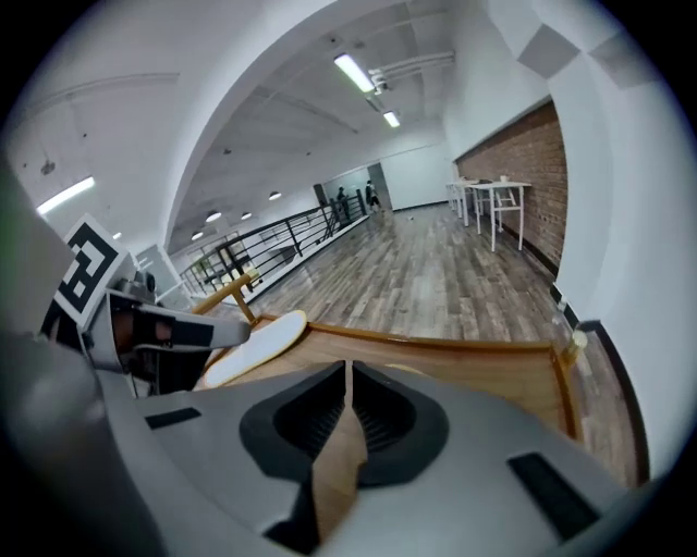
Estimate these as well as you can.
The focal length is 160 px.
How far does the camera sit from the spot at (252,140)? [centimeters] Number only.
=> 306.4
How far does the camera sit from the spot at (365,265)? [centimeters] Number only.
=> 228.5
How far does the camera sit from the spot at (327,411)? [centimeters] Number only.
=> 8.0
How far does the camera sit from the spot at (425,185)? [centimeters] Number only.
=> 459.8
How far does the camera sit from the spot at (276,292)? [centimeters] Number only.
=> 250.0
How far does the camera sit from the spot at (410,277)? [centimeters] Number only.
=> 166.2
